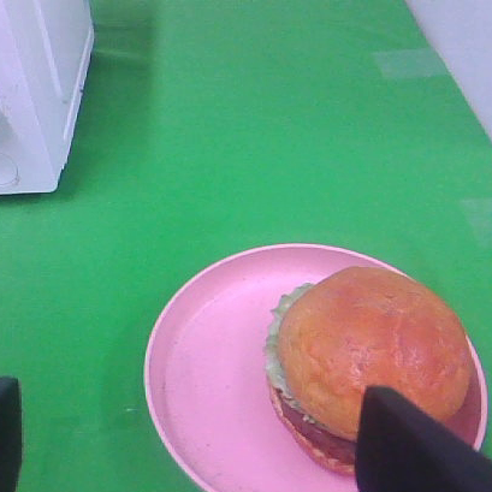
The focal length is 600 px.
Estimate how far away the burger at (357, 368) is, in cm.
32.8
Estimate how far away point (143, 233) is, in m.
0.50
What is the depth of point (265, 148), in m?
0.57
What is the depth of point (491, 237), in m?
0.48
